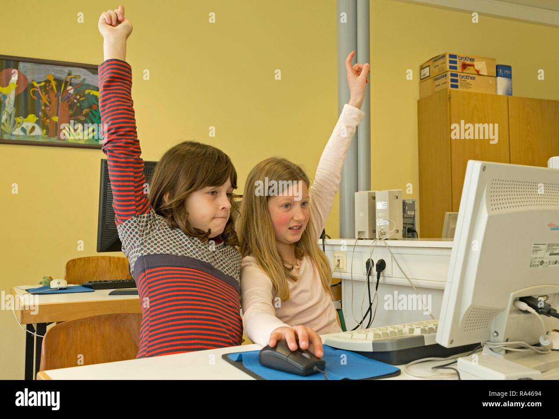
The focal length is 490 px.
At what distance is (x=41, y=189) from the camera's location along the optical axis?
320 cm

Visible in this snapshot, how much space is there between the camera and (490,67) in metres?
4.20

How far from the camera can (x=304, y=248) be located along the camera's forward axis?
1.54 meters

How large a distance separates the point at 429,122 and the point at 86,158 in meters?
2.74

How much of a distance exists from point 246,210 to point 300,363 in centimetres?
77

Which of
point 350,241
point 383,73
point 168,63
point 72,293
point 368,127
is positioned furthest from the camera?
point 383,73

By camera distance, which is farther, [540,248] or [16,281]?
[16,281]

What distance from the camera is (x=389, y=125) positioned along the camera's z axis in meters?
4.22

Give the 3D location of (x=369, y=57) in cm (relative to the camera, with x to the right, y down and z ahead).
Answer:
(51, -87, 282)

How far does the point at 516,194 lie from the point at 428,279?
1129 mm

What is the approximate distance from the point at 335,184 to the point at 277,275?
0.46 metres

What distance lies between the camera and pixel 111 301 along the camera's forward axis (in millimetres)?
1851

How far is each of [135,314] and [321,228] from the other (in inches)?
26.2

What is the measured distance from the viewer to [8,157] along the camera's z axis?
3.13 meters

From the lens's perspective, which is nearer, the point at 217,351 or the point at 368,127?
the point at 217,351

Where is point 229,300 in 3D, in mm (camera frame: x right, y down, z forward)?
(-121, 218, 1186)

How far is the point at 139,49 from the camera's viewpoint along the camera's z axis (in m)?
3.48

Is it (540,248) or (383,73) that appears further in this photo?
(383,73)

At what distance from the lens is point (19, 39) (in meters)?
3.18

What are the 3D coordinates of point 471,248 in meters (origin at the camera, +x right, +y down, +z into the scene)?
(0.31, 0.06, 0.81)

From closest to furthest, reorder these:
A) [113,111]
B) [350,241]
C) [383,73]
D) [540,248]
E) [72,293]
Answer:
[540,248], [113,111], [72,293], [350,241], [383,73]

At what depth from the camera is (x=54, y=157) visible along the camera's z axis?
128 inches

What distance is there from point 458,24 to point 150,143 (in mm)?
3033
